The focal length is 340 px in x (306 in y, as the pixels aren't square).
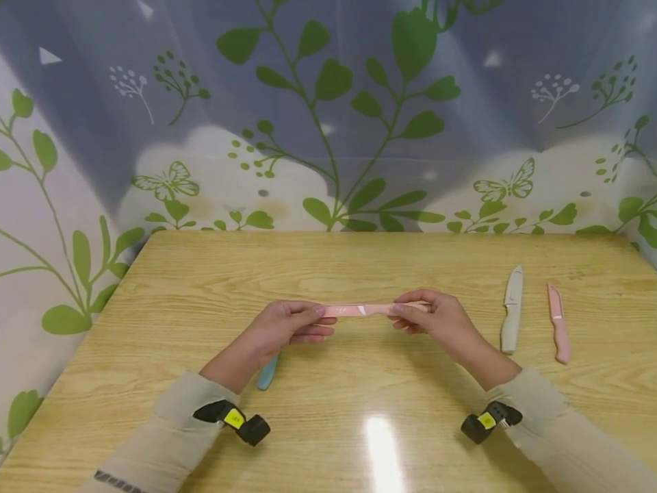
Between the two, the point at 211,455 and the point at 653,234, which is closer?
the point at 211,455

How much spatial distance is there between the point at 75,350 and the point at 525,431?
2.014 feet

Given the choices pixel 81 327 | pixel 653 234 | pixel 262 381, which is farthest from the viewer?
pixel 653 234

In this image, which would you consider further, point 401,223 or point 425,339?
point 401,223

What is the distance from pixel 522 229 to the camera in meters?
0.69

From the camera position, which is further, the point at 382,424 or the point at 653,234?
the point at 653,234

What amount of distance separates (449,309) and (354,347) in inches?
6.64

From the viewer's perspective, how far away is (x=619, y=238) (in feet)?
2.23

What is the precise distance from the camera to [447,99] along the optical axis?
1.525ft

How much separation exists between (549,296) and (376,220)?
347 mm

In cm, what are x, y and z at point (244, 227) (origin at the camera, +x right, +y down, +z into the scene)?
(-17.1, -4.4, 73.3)

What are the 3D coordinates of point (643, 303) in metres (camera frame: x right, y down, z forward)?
(0.547, 0.110, 0.555)

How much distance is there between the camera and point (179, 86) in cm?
50.6

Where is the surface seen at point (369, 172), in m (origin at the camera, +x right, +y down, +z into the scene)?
(0.072, -0.141, 0.584)

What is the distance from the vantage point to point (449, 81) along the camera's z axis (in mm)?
454

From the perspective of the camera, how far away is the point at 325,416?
17.59 inches

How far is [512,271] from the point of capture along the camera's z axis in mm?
617

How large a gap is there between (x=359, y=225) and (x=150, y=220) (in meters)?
0.42

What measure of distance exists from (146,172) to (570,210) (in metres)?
0.80

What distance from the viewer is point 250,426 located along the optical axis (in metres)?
0.39

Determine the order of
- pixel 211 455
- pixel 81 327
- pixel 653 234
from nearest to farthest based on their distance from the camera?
1. pixel 211 455
2. pixel 81 327
3. pixel 653 234

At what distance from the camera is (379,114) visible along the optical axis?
0.49m

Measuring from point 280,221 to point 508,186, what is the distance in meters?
0.43
